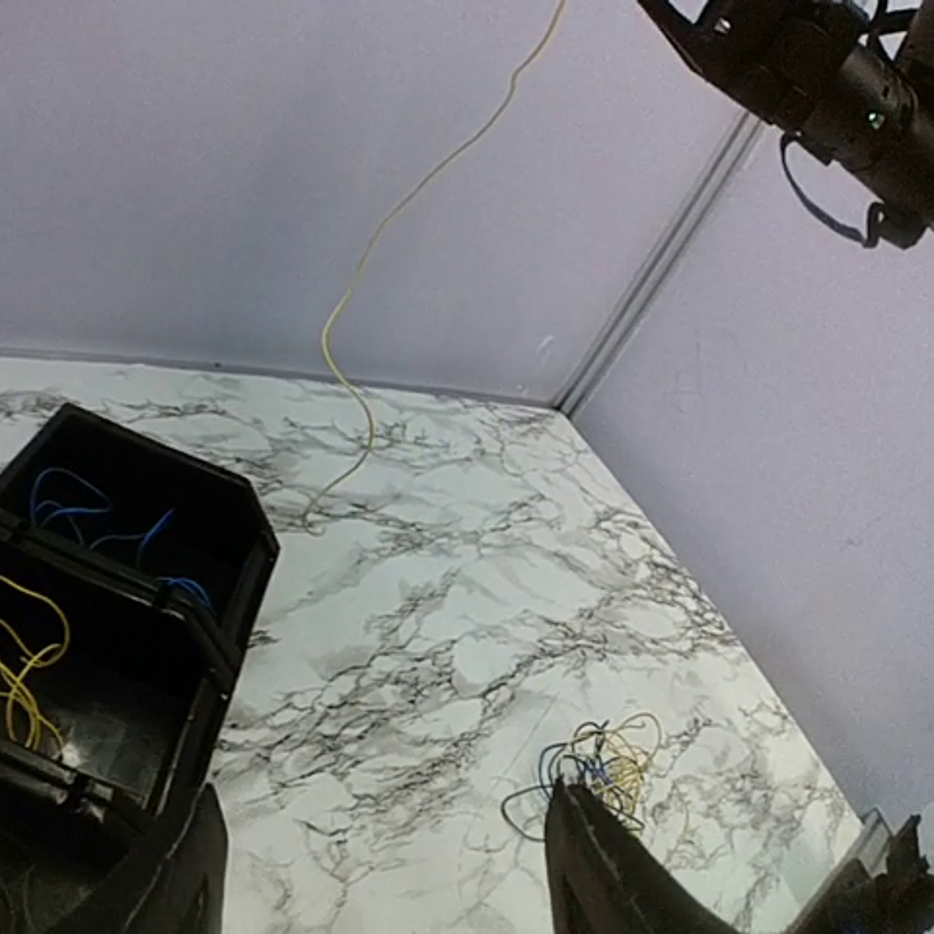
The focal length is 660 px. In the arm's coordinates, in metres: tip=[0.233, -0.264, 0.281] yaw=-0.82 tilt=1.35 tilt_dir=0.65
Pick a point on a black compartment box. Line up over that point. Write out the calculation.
Black compartment box: at (92, 485)
Spot straight below the gripper: below the image
Offset right in the image ≈ -0.116 m
Offset up in the image ≈ 0.301 m
Image right, in the arm's axes = (cos(yaw), sin(yaw)) = (cos(-0.82), sin(-0.82)) = (0.682, -0.731)
Image up, in the arm's axes = (-sin(yaw), cos(yaw)) = (0.731, 0.682)
Move = offset right · image right + offset up · image up = -0.116 · (0.682, -0.731) + 0.301 · (0.731, 0.682) = (0.141, 0.290) m
Target = tip + move = (0.233, -0.264) + (0.141, 0.290) = (0.374, 0.026) m
Length of the move = √(0.141² + 0.290²) = 0.322 m
Lined up to begin with (within 0.02 m)? 0.322 ≥ 0.02, so no
